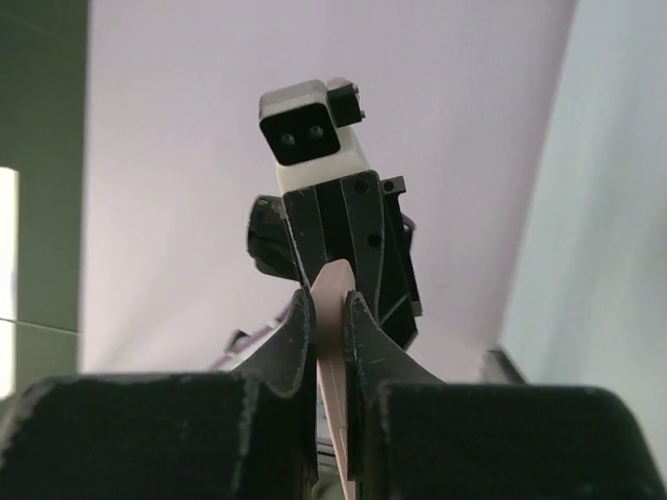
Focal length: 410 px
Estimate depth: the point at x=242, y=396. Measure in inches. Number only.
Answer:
1.3
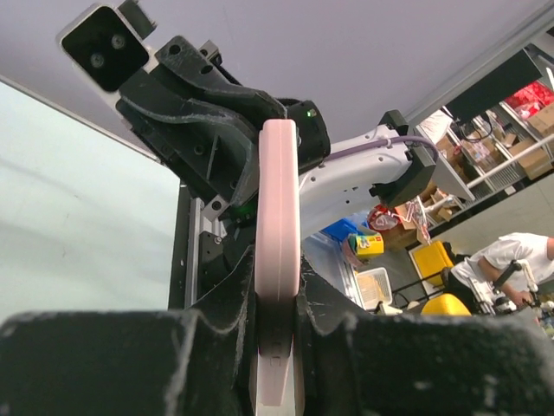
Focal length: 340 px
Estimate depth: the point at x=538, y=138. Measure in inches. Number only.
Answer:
137.6
